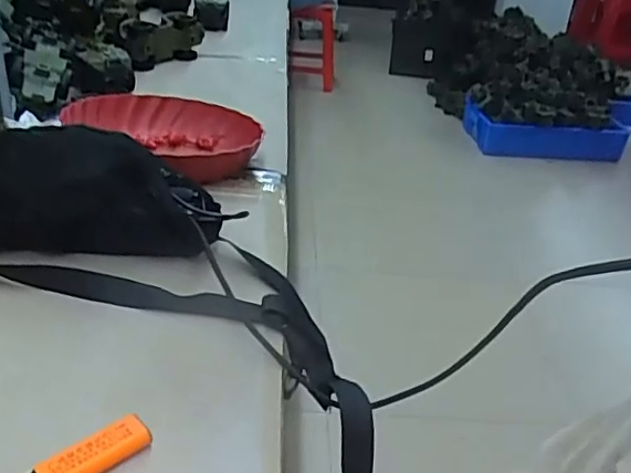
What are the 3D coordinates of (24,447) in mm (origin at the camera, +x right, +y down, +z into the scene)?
(-186, 134, 406)

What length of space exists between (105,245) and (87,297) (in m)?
0.071

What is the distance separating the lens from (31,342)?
1.621 feet

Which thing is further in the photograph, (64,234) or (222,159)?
(222,159)

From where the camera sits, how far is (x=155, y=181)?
0.585 m

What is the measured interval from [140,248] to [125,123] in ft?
1.131

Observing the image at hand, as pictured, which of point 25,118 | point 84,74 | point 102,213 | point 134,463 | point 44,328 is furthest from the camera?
point 84,74

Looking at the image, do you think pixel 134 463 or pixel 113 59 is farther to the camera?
pixel 113 59

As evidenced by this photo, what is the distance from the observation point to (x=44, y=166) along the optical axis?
553 millimetres

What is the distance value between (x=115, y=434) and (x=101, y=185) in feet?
0.816

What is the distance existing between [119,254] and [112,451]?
245mm

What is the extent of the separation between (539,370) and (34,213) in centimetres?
56.3

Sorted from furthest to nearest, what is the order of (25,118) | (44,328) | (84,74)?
(84,74) > (25,118) > (44,328)

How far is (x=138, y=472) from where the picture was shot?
1.292 ft

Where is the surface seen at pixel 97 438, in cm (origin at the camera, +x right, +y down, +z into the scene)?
(-13.5, 12.5, 39.6)

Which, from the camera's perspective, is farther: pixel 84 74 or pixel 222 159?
pixel 84 74

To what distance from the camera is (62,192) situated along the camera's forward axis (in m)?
0.567

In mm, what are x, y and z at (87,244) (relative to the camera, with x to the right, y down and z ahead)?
(-213, 8, 596)

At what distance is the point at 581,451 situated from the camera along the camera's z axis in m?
0.333

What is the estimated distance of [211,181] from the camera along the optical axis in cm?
77.4

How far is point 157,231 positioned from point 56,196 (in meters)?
0.094

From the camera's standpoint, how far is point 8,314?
1.695 feet

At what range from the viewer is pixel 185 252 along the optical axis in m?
0.593
